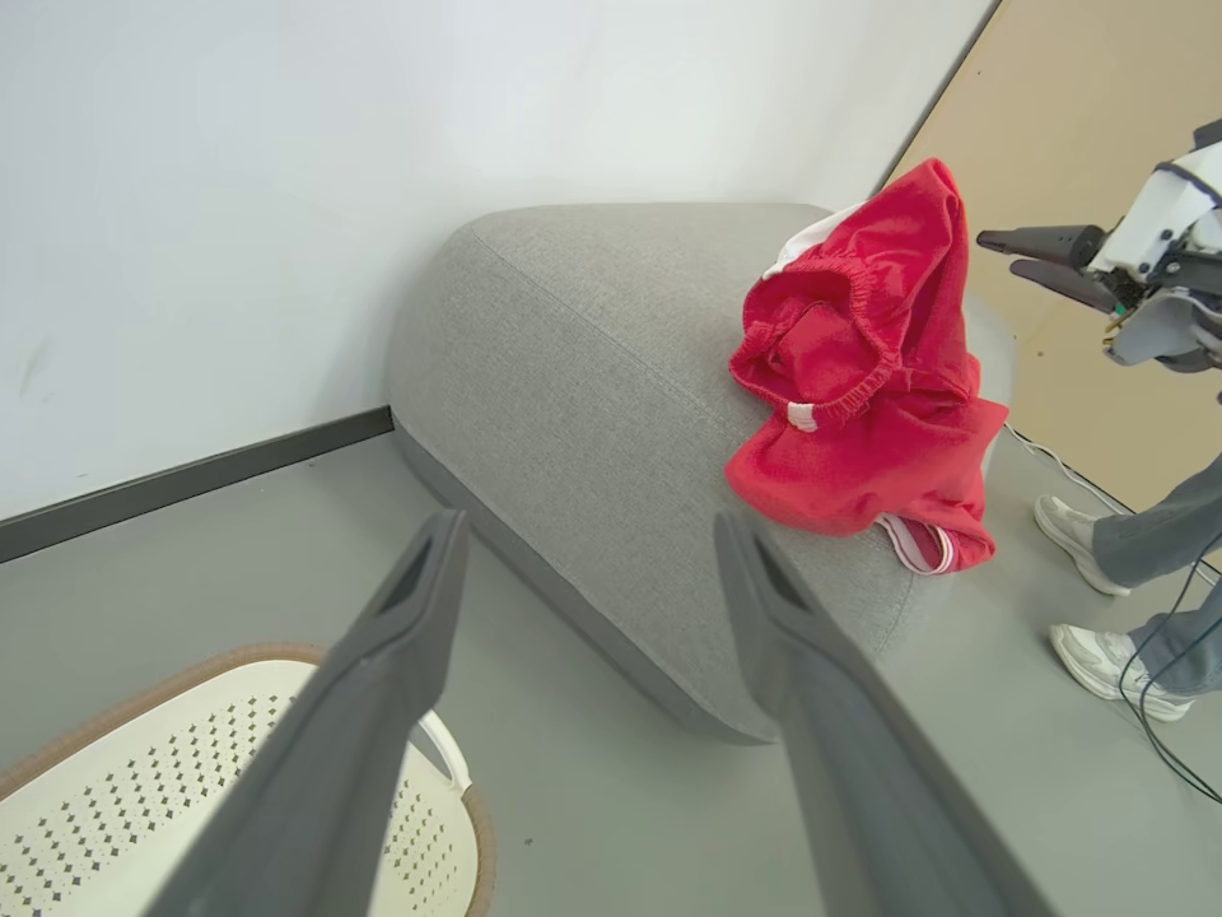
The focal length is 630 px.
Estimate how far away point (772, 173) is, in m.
1.144
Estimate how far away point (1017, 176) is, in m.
1.549
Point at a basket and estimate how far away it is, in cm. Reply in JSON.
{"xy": [64, 842], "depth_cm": 33.9}
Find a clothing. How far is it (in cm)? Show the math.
Pixel: (867, 447)
Endpoints: (861, 530), (878, 195)
Size in pixels = sqrt((878 - 861)^2 + (530 - 195)^2) = 335 px
Real size ≈ 22.4 cm
Distance from the camera = focal length * real size / size in pixels = 630 * 22.4 / 335 = 42.1 cm
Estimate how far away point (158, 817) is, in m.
0.398
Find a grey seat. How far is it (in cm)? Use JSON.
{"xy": [579, 415], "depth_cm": 52.5}
